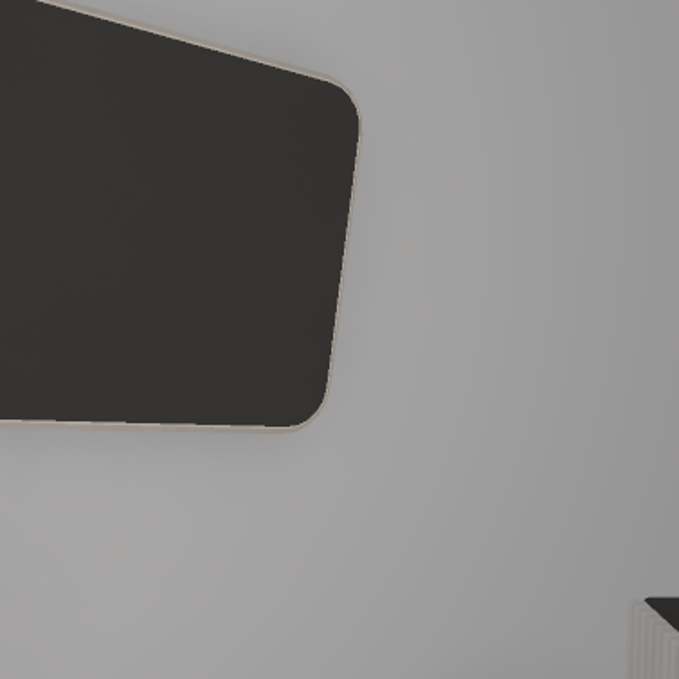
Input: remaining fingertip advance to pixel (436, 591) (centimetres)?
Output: 7.2
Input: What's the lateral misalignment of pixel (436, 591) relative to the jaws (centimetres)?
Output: right by 4.2
